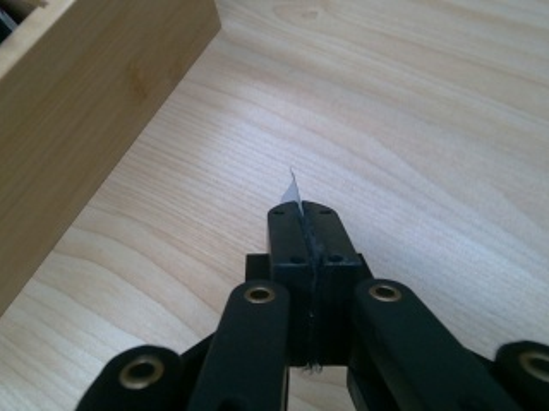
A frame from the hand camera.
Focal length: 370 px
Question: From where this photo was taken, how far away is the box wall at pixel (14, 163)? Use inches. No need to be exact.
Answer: About 6 in

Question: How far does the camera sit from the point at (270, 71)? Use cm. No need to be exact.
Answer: About 21 cm

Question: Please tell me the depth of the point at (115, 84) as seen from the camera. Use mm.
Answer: About 175 mm

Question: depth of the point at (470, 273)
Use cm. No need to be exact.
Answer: About 16 cm

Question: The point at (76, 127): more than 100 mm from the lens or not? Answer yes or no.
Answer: Yes

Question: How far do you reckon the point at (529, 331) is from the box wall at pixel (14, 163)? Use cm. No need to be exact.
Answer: About 21 cm

